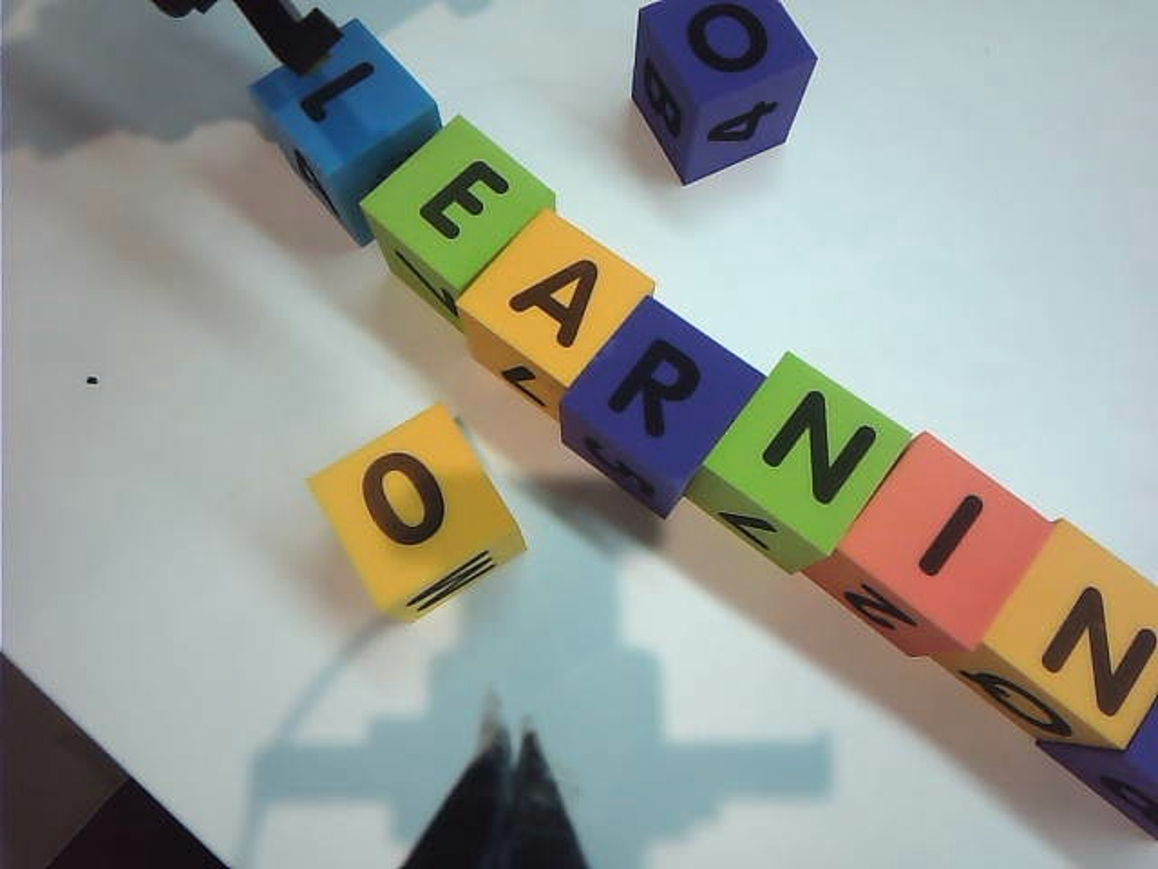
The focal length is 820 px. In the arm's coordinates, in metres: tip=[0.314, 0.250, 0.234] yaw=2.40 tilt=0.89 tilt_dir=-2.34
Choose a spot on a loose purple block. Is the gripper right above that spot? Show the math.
Loose purple block: pixel (722, 80)
Spot straight below the gripper: (552, 734)
Offset right in the picture ≈ 0.057 m
Offset up in the picture ≈ 0.225 m
Picture right, in the arm's axes = (cos(yaw), sin(yaw)) = (cos(2.40), sin(2.40)) = (-0.737, 0.675)
Picture up, in the arm's axes = (-sin(yaw), cos(yaw)) = (-0.675, -0.737)
Move = offset right · picture right + offset up · picture up = 0.057 · (-0.737, 0.675) + 0.225 · (-0.675, -0.737) = (-0.194, -0.127) m
Goal = tip + move = (0.314, 0.250) + (-0.194, -0.127) = (0.120, 0.123) m
Length of the move = √((-0.194)² + (-0.127)²) = 0.232 m
Lined up (within 0.02 m)? 0.232 ≥ 0.02, so no
